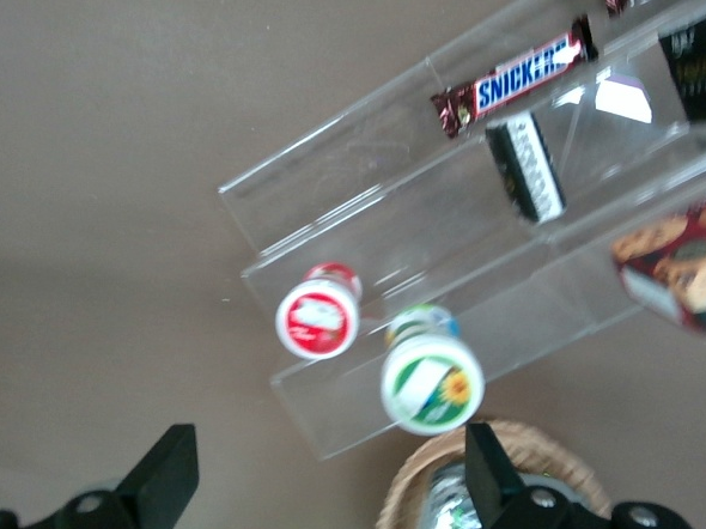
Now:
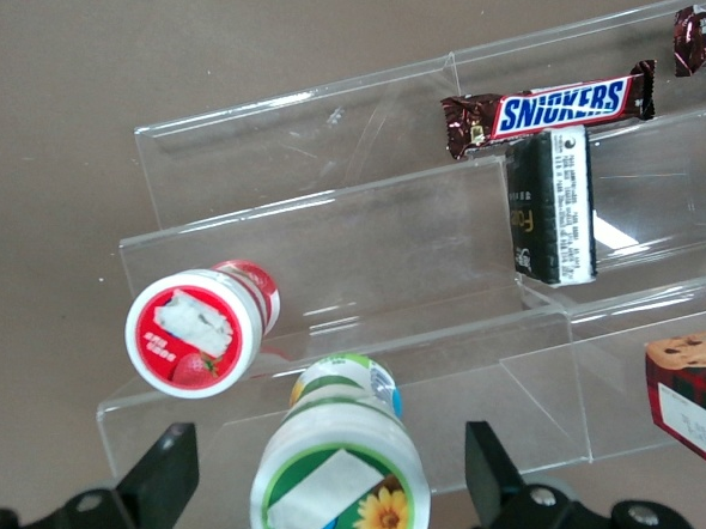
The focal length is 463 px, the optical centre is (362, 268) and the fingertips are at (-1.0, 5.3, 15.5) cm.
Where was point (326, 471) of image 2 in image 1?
[419, 371]
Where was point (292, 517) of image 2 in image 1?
[410, 397]
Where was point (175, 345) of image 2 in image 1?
[311, 330]
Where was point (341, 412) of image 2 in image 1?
[419, 339]
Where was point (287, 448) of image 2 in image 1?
[395, 365]
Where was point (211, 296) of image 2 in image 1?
[322, 295]
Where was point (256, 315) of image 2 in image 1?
[352, 298]
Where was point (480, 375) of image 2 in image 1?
[505, 295]
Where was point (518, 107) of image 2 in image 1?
[489, 86]
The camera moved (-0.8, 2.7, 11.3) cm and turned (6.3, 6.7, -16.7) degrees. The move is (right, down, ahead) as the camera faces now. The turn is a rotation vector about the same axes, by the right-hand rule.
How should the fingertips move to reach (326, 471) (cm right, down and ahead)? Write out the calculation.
Same point in image 1: (419, 371)
Lens distortion: small
Corrected for the turn = (419, 371) rotated by (-6.3, -6.7, 16.7) degrees = (326, 429)
Disparity in y = 429 − 471 = -42 px
Pixels from centre = 429 − 268 = 161 px
Depth = (focal length × move down − pixels from centre × move ahead) / disparity = (463 × 2.7 − 161 × 11.3) / (-42) = (1250.1 − 1819.3) / (-42) = -569.2 / (-42) = 13.6 cm
Right of the camera = (x − centre x) × depth / focal length = (326 − 362) × 13.6 / 463 = -1.1 cm
Down from the camera = (y − centre y) × depth / focal length = (471 − 268) × 13.6 / 463 = 6.0 cm
Offset = (right, down, depth) − fingertips = (-1.1, 6.0, 13.6) − (-1.0, 5.3, 15.5) = (-0.1, 0.7, -1.9) cm
Between the fingers? yes
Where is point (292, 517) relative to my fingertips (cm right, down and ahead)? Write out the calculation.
Same point in image 1: (410, 397)
Lens distortion: small
Corrected for the turn = (410, 397) rotated by (-6.3, -6.7, 16.7) degrees = (309, 454)
Disparity in y = 454 − 517 = -63 px
Pixels from centre = 454 − 268 = 186 px
Depth = (focal length × move down − pixels from centre × move ahead) / disparity = (463 × 2.7 − 186 × 11.3) / (-63) = (1250.1 − 2101.8) / (-63) = -851.7 / (-63) = 13.5 cm
Right of the camera = (x − centre x) × depth / focal length = (292 − 362) × 13.5 / 463 = -2.0 cm
Down from the camera = (y − centre y) × depth / focal length = (517 − 268) × 13.5 / 463 = 7.3 cm
Offset = (right, down, depth) − fingertips = (-2.0, 7.3, 13.5) − (-1.0, 5.3, 15.5) = (-1.0, 2.0, -2.0) cm
Between the fingers? maybe
